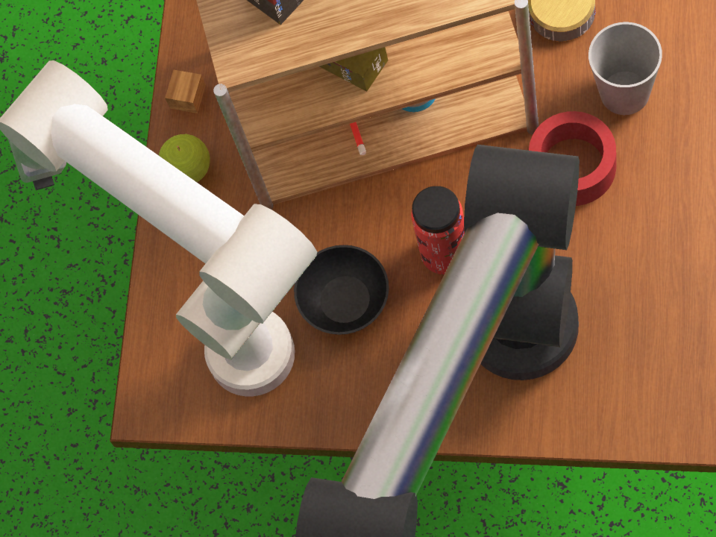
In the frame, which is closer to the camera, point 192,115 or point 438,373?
point 438,373

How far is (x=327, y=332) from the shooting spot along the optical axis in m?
2.491

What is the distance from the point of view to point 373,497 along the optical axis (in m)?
2.204

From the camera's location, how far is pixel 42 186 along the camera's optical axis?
2.380 m

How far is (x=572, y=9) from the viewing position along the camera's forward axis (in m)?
2.614

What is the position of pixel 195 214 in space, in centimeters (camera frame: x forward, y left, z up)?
(208.1, 16.4, 5.4)

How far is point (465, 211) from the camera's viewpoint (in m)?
2.278

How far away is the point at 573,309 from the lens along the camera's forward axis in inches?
97.20

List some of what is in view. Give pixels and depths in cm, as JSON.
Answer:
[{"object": "bowl", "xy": [341, 290], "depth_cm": 254.6}, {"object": "block", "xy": [185, 91], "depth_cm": 264.1}]

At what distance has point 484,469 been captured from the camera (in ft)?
10.148

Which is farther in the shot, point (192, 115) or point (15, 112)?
point (192, 115)

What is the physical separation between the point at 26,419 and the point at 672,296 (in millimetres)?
1159

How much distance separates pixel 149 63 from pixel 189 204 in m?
1.362

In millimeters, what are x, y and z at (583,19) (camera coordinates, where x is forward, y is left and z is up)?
(2608, -284, 314)

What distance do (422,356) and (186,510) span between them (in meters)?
0.982

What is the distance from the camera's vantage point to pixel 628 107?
2.564 meters

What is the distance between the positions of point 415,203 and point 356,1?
256 mm

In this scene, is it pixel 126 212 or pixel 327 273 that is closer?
pixel 327 273
